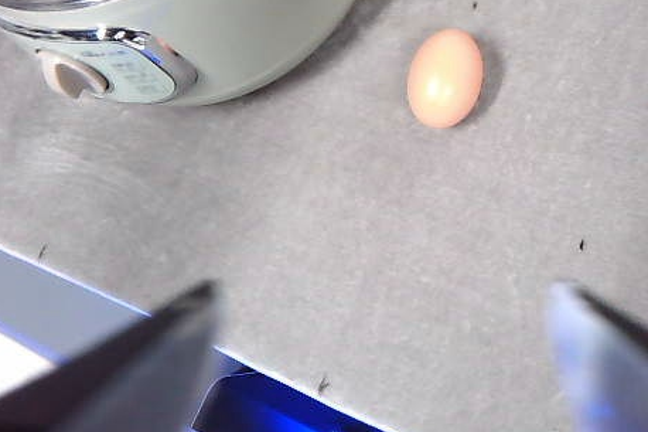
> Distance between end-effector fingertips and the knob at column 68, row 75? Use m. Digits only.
0.292
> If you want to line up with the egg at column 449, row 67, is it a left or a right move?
right
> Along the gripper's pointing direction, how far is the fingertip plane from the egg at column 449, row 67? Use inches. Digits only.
9.5
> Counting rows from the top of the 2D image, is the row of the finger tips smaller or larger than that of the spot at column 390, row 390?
smaller
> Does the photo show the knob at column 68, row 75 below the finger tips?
no
